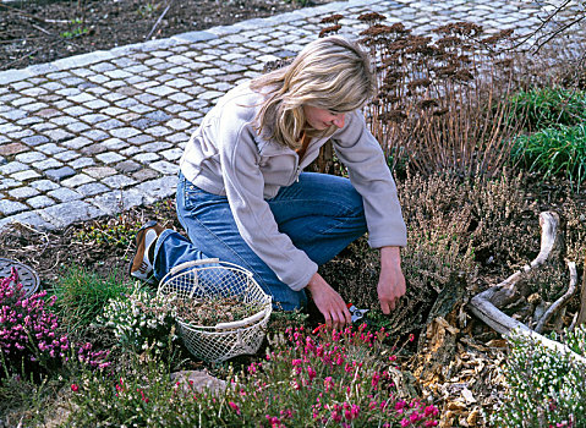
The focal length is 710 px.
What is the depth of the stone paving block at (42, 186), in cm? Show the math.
Endpoints: (29, 185), (59, 185)
Physical span ≈ 20.0 cm
Span in the image = 59 − 29 = 30 px
Distance = focal length × physical span / span in the image = 710 × 20.0 / 30 = 473.3 cm
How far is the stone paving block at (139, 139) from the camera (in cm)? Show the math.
Endpoints: (129, 142), (151, 136)
Physical span ≈ 17.6 cm
Span in the image = √((151 − 129)² + (142 − 136)²) = 23 px
Distance = focal length × physical span / span in the image = 710 × 17.6 / 23 = 543.3 cm
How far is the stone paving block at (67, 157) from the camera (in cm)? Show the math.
Endpoints: (53, 156), (80, 154)
Physical span ≈ 19.9 cm
Span in the image = √((80 − 53)² + (156 − 154)²) = 27 px
Distance = focal length × physical span / span in the image = 710 × 19.9 / 27 = 523.3 cm
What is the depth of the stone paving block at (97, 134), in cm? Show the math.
Endpoints: (82, 134), (108, 134)
Physical span ≈ 20.0 cm
Span in the image = 108 − 82 = 26 px
Distance = focal length × physical span / span in the image = 710 × 20.0 / 26 = 546.2 cm
